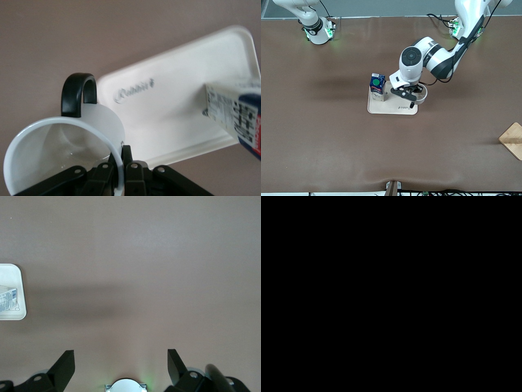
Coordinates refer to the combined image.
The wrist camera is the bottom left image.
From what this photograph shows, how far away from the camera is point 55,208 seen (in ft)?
1.799

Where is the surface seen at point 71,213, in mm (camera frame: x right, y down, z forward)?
(-210, -285, 553)

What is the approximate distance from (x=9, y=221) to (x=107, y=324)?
513 mm

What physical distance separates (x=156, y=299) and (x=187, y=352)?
277 mm

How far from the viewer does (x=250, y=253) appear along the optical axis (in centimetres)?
59.2

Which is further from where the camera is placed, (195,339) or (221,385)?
(195,339)

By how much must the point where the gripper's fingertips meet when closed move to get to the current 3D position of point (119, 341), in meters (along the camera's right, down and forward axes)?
(-0.041, 0.136, 0.500)

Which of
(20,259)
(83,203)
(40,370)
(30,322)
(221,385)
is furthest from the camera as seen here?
(40,370)

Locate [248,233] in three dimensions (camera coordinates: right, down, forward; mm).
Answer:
(431, -226, 576)

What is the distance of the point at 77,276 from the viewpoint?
601 mm

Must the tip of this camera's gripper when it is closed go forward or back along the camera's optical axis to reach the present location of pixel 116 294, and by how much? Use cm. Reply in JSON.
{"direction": "forward", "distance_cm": 45.5}

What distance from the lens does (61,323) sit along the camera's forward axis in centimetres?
64.2

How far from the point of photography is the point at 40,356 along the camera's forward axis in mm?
675

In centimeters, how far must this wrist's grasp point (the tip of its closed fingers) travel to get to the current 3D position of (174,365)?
6.0

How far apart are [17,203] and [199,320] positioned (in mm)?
802

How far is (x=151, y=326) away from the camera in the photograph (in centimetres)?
65.2

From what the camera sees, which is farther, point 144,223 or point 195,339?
point 195,339

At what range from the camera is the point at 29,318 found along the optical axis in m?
0.635

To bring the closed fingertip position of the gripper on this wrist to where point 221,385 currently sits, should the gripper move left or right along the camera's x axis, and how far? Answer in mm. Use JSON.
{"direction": "right", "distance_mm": 65}

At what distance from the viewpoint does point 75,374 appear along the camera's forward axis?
69.7cm

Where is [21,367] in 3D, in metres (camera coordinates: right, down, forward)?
(-0.482, 0.320, 0.685)

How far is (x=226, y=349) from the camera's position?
0.681 metres

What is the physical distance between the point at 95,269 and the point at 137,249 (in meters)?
0.173

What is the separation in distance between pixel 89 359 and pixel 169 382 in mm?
373

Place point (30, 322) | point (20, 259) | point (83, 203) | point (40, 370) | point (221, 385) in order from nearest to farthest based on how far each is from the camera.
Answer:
point (221, 385), point (83, 203), point (20, 259), point (30, 322), point (40, 370)

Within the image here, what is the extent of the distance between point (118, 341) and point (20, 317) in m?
0.407
